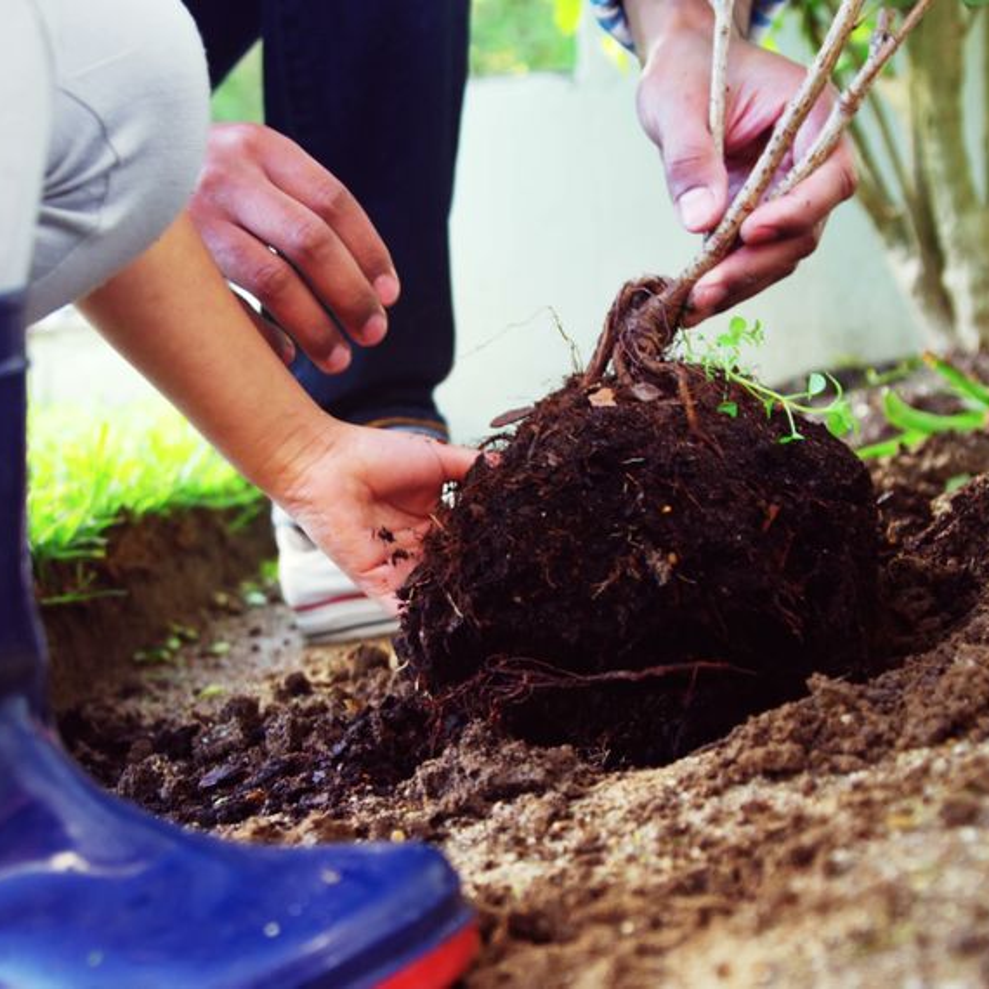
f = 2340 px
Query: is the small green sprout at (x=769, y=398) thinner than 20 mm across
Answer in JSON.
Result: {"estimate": false}
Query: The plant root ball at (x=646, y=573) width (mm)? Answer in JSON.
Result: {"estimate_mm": 235}
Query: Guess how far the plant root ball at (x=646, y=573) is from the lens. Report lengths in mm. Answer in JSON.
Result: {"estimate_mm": 1088}
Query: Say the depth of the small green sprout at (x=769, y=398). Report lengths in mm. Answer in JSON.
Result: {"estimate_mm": 1172}
